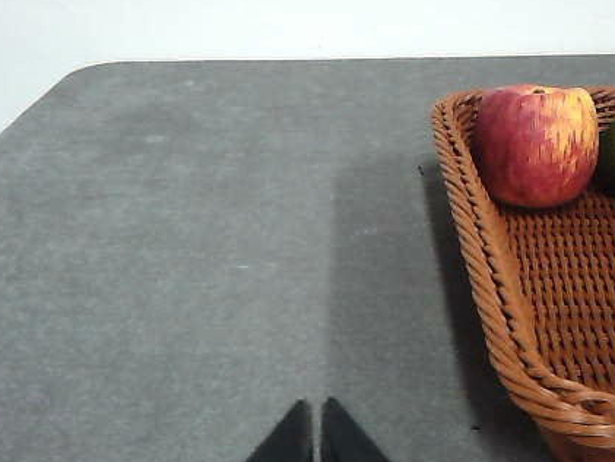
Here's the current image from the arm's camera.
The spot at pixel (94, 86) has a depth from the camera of 65.9 cm.
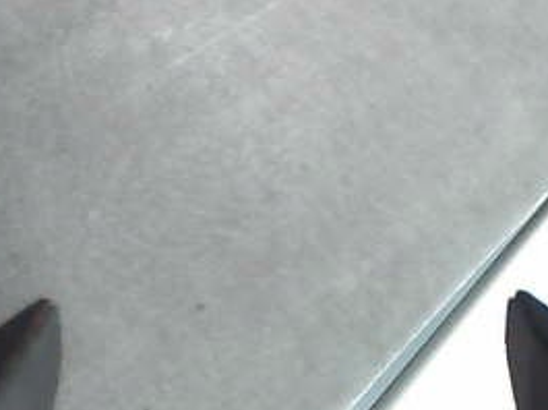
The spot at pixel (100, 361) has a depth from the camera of 32.4 cm.
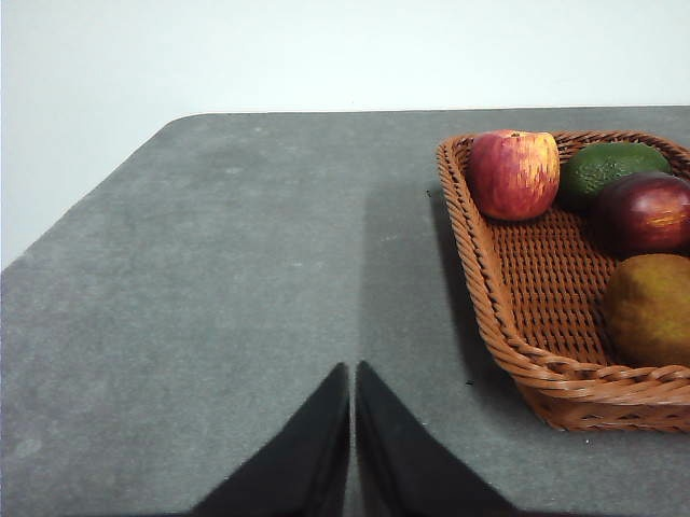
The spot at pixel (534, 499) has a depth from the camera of 21.5 cm.
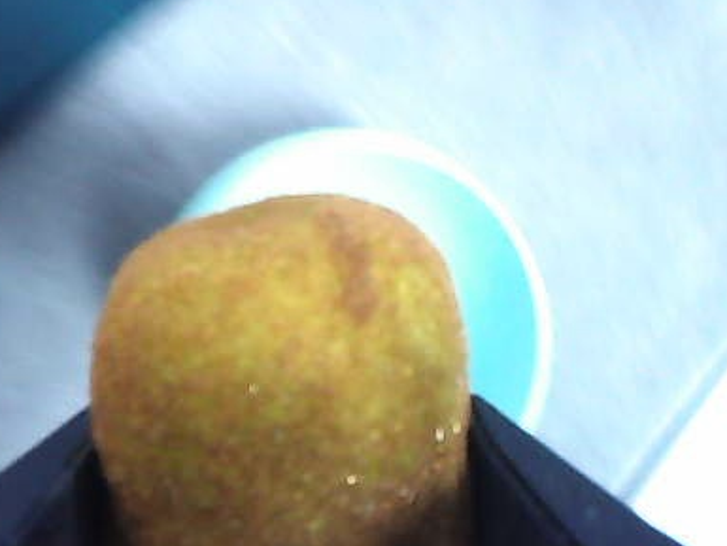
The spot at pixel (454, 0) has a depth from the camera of 34.3 cm.
